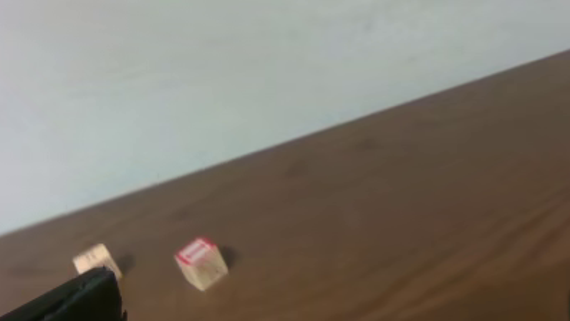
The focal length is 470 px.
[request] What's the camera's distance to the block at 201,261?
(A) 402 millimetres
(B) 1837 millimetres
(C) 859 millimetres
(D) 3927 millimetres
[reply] A
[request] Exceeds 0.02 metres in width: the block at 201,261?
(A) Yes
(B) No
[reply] A
